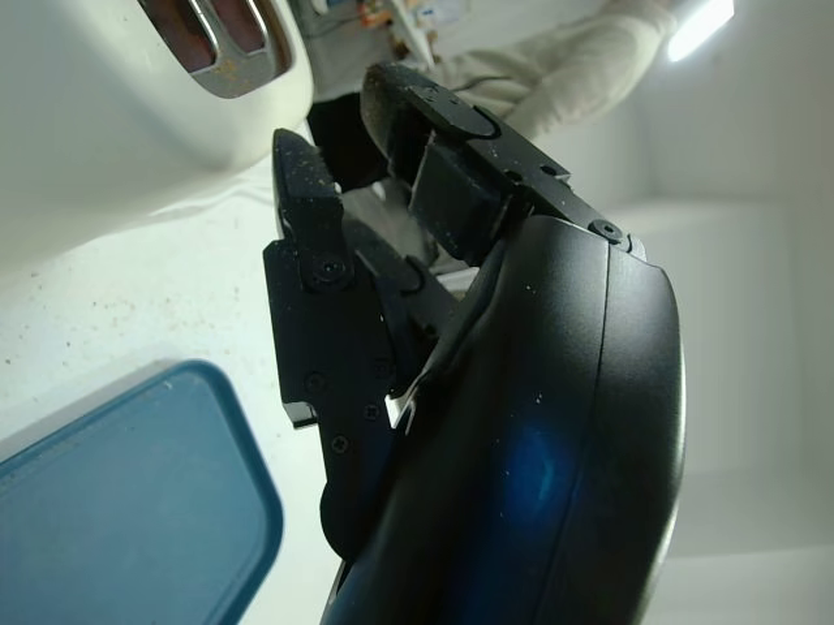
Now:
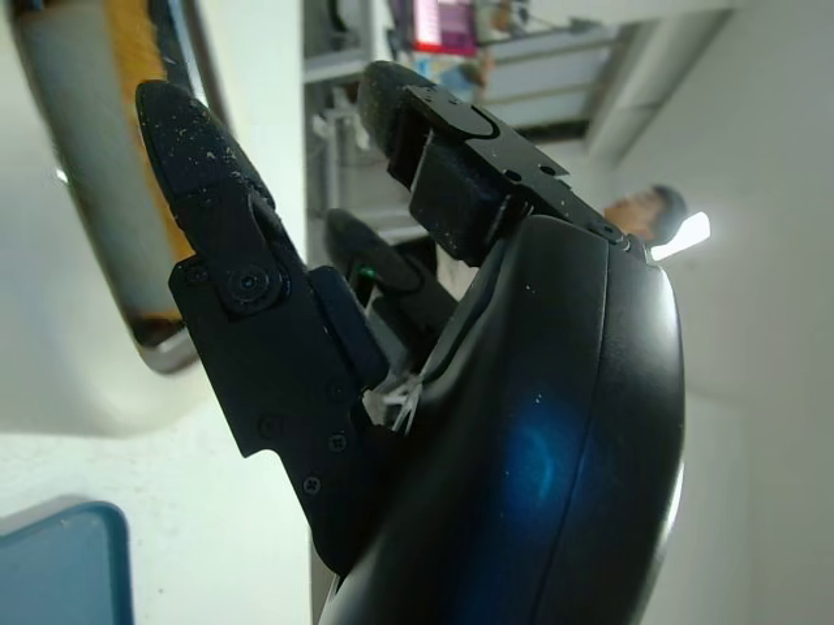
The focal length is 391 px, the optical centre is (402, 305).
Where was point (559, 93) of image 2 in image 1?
out of view
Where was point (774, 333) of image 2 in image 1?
[811, 116]
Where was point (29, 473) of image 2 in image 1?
[116, 340]
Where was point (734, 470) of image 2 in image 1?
[772, 269]
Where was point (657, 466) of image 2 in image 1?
on the gripper
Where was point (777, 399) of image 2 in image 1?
[815, 186]
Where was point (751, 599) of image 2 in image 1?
[794, 383]
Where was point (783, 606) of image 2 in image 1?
[828, 384]
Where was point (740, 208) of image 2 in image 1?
out of view
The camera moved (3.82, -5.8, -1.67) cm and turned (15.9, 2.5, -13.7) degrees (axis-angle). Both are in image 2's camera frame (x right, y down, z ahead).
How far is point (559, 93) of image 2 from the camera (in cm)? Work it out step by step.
Same point in image 1: out of view, so can't triangulate
Estimated depth ≈ 392.2 cm
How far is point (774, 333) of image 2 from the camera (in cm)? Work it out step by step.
Same point in image 1: (811, 116)
Lens distortion: too large to triangulate
Estimated depth ≈ 245.0 cm
